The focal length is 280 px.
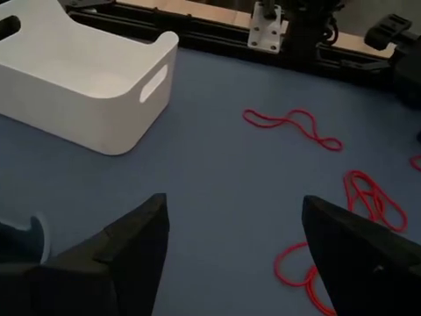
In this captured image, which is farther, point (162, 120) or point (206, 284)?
point (162, 120)

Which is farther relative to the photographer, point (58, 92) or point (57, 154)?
point (57, 154)

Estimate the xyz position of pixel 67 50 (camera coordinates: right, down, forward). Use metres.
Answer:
(-0.180, -0.135, 0.358)

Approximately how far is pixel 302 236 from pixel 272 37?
336 millimetres

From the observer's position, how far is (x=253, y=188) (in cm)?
28.7

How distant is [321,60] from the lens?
437mm

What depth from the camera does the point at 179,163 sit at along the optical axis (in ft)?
0.975

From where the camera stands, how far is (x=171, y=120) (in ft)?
1.109

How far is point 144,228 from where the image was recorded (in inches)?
3.02

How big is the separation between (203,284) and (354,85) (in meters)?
0.380

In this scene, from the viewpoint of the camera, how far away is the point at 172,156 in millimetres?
302

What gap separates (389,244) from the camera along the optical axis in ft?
0.220

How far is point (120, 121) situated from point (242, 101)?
178 mm

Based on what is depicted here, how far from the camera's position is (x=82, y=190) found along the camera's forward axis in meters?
0.263

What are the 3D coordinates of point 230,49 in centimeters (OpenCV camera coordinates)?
(3.1, -16.8, 44.1)

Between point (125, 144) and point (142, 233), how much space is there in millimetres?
225

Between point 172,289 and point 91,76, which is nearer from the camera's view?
point 172,289
